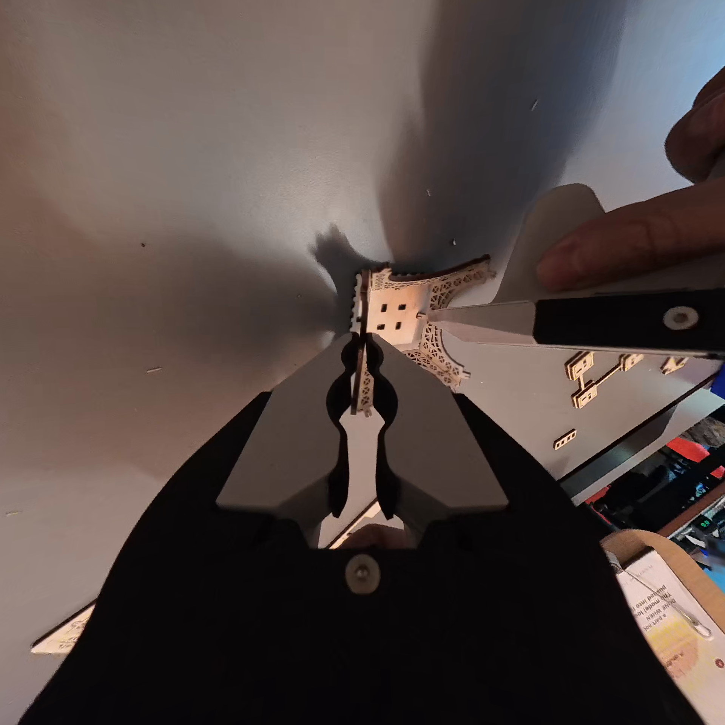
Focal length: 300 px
The model at column 392, row 310 is at a depth of 15.7 centimetres.
In this image, the depth of the booklet at column 667, row 628 is roughly 29.0 centimetres.
Seen from the camera, of the point at column 491, row 473 and the point at column 681, row 451 the further one is the point at column 681, row 451.
The distance of the booklet at column 667, row 628 from the model at column 392, row 310 is about 41.4 centimetres.
From the viewpoint of this photo, the point at column 397, row 147 is 12.3 centimetres away.
The Euclidean distance from the point at column 491, row 473 to the point at column 681, row 451 measures 368.3 centimetres.
Compared with the point at column 31, row 413, the point at column 686, row 377 is farther from the lens by 28.6 centimetres.
The actual distance between the point at column 686, row 377 and the point at column 530, row 412 is close to 30.2 centimetres.
